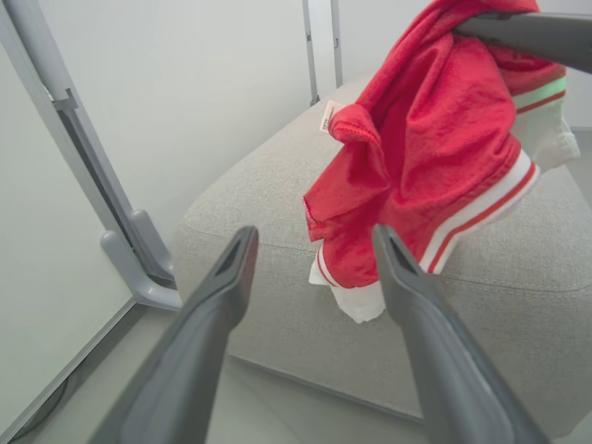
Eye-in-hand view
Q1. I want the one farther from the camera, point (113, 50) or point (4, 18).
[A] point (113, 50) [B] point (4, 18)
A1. [A]

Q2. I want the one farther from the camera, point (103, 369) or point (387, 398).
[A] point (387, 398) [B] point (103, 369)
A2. [B]

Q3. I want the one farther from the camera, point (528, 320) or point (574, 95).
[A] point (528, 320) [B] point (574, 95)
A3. [B]

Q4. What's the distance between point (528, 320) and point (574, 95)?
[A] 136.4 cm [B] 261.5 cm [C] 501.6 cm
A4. [A]

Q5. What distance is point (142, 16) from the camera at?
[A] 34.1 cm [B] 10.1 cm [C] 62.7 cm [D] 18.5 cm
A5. [C]

